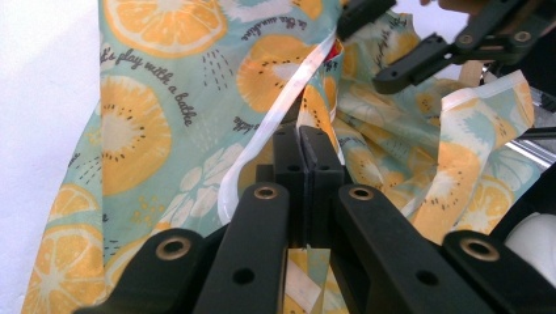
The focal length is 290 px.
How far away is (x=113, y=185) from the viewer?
0.459ft

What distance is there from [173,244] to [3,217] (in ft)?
0.46

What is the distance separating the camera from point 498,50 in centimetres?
15.1

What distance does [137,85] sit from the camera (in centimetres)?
15.8

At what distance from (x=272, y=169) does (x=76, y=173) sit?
11.2cm

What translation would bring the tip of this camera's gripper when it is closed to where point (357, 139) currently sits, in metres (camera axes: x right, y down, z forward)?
(0.047, -0.007, 0.078)

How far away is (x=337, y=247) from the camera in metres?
0.08

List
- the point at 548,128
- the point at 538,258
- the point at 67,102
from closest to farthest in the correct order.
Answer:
1. the point at 67,102
2. the point at 538,258
3. the point at 548,128

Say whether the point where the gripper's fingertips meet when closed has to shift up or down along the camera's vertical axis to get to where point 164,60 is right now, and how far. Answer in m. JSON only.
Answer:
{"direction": "up", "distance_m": 0.051}

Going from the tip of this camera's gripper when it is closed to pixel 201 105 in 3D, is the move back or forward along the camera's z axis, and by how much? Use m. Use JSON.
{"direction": "forward", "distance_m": 0.057}

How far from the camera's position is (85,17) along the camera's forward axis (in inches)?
9.11

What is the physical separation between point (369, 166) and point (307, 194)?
0.10 meters

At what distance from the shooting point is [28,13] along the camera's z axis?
0.22 metres

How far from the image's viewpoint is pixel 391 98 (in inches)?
7.79

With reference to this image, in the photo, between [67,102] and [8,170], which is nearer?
[8,170]

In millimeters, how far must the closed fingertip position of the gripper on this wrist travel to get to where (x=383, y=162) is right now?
106

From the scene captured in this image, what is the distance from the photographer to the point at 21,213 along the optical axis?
0.15 meters

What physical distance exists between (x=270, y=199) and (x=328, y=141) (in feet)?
0.12

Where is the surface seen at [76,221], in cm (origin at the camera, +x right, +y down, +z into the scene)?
(-9.4, 3.0, 13.2)

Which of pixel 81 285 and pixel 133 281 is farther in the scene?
pixel 81 285

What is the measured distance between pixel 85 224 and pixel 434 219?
0.531ft

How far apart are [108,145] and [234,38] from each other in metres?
0.09

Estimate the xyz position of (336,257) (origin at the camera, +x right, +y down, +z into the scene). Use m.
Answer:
(0.017, 0.029, 0.081)

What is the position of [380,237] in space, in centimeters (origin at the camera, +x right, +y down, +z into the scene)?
(2.2, 1.7, 6.0)

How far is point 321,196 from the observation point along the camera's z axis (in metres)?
0.09

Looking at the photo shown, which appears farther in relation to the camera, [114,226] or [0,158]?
[0,158]

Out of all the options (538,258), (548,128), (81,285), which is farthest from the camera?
(548,128)
